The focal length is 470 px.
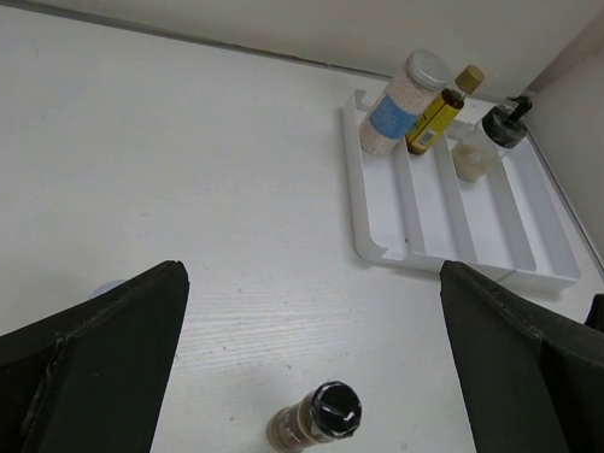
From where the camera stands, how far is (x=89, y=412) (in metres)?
0.095

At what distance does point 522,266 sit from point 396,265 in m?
0.209

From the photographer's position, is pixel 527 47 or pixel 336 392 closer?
pixel 336 392

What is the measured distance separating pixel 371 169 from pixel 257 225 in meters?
0.203

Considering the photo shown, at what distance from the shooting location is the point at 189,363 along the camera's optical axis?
42.9 centimetres

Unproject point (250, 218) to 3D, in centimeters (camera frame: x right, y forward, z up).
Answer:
(-5.7, 53.3, 0.9)

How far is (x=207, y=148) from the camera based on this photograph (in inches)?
22.05

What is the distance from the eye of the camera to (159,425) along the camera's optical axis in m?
0.395

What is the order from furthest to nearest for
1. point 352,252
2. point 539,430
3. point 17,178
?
1. point 352,252
2. point 17,178
3. point 539,430

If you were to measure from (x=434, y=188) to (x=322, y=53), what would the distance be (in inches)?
10.95

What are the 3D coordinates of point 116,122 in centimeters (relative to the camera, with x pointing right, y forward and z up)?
(-20.4, 52.9, 11.5)

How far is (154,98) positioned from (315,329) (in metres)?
0.329

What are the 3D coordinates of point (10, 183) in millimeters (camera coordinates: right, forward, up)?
(-269, 448, 40)

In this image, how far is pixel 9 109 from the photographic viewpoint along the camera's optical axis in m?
0.487

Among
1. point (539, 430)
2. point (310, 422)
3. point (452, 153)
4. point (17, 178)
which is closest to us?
point (539, 430)

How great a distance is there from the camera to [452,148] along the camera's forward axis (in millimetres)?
725

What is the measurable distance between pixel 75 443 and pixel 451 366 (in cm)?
51.0

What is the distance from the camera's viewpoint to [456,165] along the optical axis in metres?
0.707

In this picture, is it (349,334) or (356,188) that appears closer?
(349,334)

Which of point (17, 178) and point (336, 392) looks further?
point (17, 178)

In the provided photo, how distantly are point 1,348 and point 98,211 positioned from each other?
16.23 inches

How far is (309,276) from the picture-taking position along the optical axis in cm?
52.5

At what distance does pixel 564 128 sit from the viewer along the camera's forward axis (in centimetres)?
89.0
